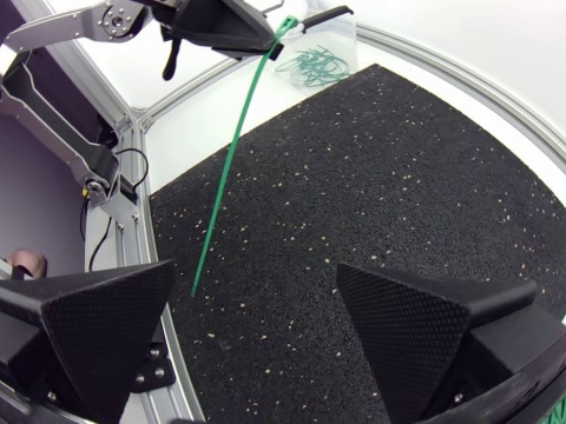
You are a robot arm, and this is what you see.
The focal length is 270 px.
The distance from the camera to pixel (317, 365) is 27 centimeters.
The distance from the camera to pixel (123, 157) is 61 centimeters.
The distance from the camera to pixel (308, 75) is 56 centimeters.
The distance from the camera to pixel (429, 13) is 40 centimeters.
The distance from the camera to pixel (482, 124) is 37 centimeters.
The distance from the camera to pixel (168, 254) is 42 centimeters.
